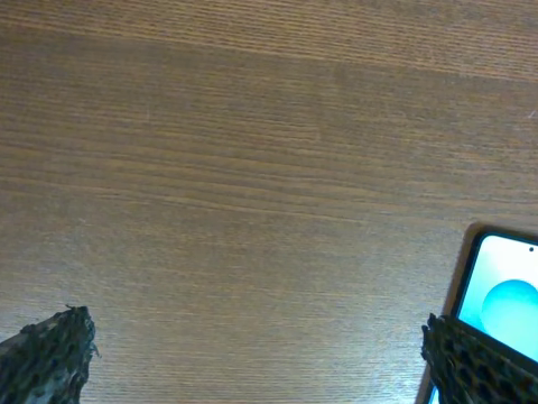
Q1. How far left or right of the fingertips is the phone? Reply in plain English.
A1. 18.4 cm right to line up with the phone.

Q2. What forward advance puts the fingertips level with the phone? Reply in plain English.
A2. Something like 13.9 cm.

